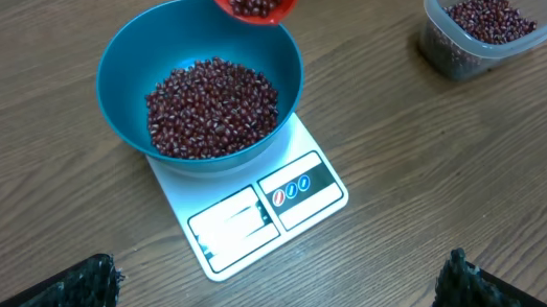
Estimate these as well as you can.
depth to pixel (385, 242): 32.5 cm
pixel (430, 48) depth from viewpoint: 39.9 cm
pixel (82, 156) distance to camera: 35.6 cm
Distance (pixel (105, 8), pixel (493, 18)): 49.9 cm
